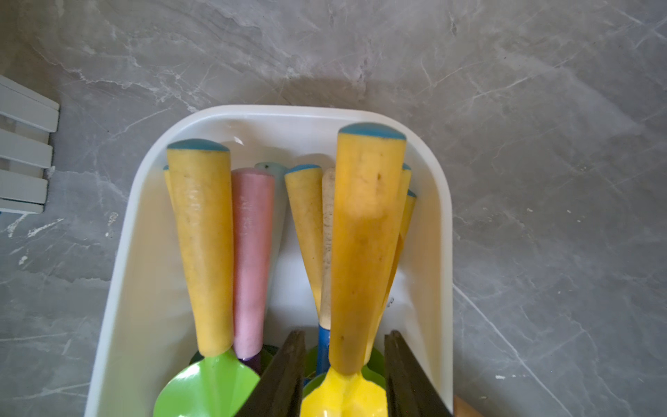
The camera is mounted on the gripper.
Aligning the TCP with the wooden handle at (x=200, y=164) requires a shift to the left.
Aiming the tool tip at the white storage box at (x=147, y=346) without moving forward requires 4.2 in to the left and 1.4 in down.
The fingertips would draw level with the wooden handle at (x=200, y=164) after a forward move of 1.5 in.
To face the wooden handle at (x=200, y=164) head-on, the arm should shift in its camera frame up.
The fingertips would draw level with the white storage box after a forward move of 0.9 in.
